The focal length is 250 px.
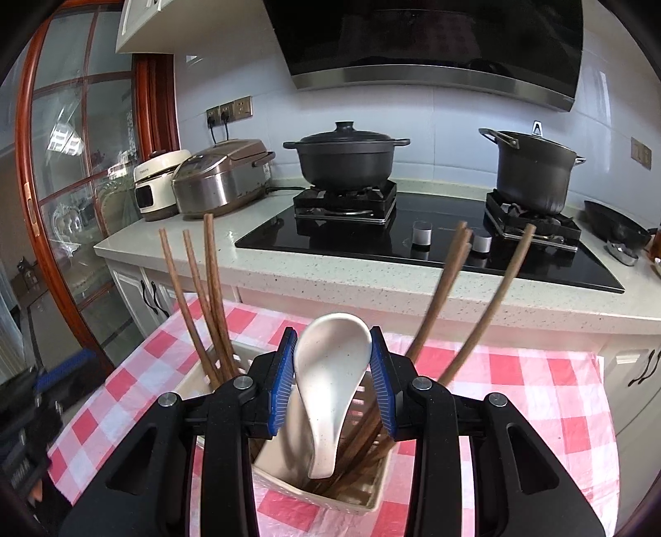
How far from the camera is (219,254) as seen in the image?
460mm

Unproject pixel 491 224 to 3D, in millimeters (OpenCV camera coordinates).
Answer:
(373, -115, 505)

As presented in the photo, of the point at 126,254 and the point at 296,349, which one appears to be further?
the point at 126,254

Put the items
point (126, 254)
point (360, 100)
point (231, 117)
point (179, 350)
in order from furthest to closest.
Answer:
point (231, 117)
point (360, 100)
point (126, 254)
point (179, 350)

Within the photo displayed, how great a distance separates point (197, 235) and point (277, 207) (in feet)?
0.808

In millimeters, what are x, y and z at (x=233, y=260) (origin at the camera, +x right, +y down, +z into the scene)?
(-174, -22, 428)

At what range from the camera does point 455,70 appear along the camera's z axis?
47.6cm

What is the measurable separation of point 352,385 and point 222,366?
4.55 inches

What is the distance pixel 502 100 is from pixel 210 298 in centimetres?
92.9

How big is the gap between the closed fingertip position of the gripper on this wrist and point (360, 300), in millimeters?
221

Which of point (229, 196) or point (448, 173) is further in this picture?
point (448, 173)

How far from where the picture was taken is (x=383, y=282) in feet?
1.115

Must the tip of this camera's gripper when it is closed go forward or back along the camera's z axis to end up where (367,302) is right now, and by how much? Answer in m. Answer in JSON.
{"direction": "forward", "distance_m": 0.216}

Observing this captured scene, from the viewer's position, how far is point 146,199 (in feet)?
2.399

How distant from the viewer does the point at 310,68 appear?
588 mm

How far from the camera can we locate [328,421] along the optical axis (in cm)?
10.6

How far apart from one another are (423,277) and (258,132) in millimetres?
882

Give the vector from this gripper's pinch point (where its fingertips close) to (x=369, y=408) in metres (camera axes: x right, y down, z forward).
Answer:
(0.023, 0.052, 0.020)

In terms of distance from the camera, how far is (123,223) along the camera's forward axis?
1054 millimetres

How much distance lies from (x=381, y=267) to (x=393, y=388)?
11.92 inches

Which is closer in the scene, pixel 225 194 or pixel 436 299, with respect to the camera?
pixel 436 299

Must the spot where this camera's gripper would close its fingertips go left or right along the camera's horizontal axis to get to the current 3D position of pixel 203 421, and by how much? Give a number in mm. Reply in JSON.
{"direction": "left", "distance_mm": 41}

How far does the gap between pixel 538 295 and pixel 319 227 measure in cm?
42.4

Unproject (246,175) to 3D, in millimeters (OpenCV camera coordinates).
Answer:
(-261, -295, 703)

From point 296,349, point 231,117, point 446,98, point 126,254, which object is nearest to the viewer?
point 296,349

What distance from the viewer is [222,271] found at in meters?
0.421

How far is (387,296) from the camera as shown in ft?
1.082
